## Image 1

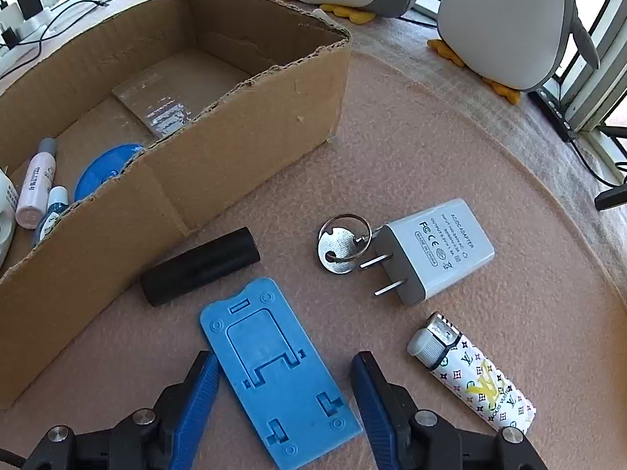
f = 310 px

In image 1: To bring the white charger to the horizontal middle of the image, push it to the left.
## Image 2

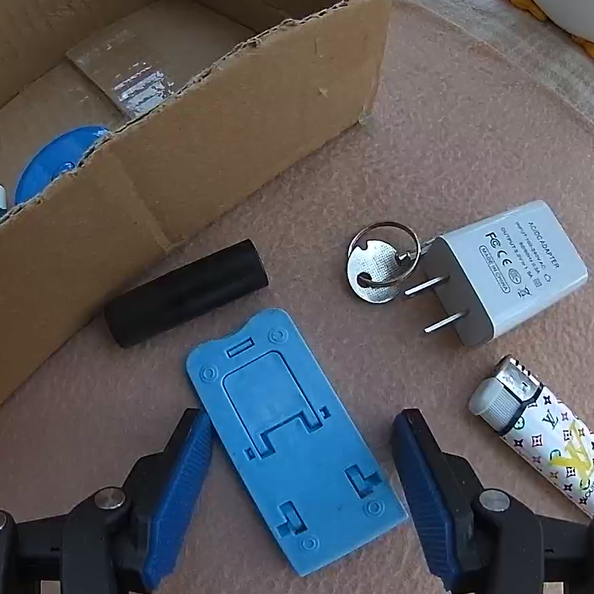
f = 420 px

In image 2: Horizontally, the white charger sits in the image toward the right.
